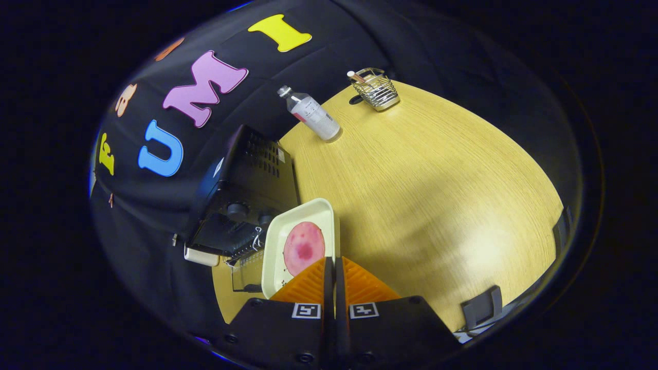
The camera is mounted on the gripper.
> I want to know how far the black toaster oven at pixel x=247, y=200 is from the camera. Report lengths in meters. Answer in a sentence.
From the lens, the black toaster oven at pixel x=247, y=200 is about 0.240 meters away.
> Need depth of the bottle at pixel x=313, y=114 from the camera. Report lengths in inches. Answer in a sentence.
The range from the camera to the bottle at pixel x=313, y=114 is 13.0 inches.
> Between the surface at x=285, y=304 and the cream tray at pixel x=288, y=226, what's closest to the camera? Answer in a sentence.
In this photo, of the surface at x=285, y=304 and the cream tray at pixel x=288, y=226, the one closer to the camera is the surface at x=285, y=304.
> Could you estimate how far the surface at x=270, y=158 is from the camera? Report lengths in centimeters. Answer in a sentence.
The camera sees the surface at x=270, y=158 at a depth of 34.2 centimeters.
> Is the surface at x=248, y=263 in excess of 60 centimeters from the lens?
no
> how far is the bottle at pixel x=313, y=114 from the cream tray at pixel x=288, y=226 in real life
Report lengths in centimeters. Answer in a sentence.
In the real scene, the cream tray at pixel x=288, y=226 and the bottle at pixel x=313, y=114 are separated by 27.0 centimeters, point to point.
